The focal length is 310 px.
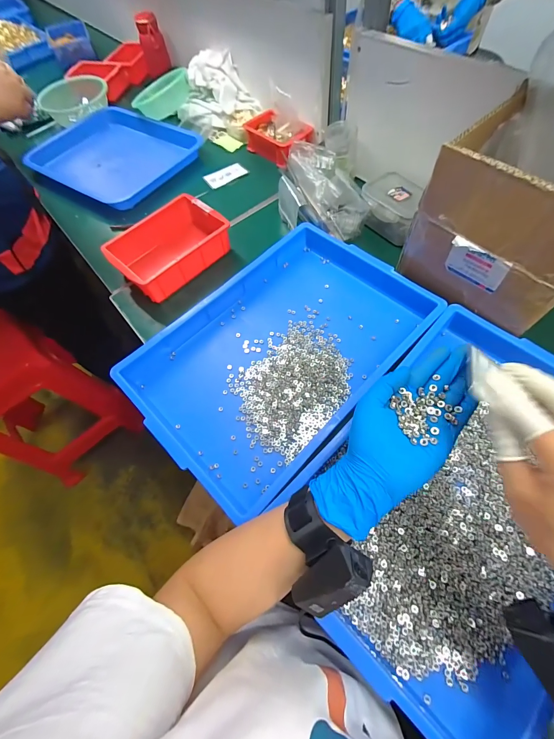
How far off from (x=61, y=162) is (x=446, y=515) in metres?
1.111

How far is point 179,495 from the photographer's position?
1.221m

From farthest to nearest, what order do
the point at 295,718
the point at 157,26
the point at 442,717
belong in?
the point at 157,26
the point at 442,717
the point at 295,718

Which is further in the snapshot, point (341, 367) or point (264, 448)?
point (341, 367)

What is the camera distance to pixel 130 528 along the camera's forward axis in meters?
1.154

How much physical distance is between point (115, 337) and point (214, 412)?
719 mm

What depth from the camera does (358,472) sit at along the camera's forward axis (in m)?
0.264

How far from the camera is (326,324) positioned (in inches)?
19.91

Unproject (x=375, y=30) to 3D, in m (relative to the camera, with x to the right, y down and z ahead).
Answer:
(0.160, -0.551, 0.502)

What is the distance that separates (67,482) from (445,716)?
1363 millimetres

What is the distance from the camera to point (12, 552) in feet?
3.767

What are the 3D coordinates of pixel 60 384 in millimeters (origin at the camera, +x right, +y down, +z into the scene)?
(-698, 49, 999)

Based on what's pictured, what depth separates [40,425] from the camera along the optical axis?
1.383 m

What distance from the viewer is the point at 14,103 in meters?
0.502

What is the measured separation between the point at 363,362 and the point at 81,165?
86.5cm

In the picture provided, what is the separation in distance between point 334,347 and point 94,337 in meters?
0.811

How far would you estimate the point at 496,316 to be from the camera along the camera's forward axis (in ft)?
1.437

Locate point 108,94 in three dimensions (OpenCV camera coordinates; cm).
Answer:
(-50.4, -82.3, 92.6)

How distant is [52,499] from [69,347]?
0.688 m

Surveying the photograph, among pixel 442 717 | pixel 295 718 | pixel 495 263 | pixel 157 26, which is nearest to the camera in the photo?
pixel 295 718

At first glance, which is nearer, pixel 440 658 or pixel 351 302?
pixel 440 658

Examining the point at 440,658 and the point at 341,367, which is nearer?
the point at 440,658

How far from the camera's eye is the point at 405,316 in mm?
499
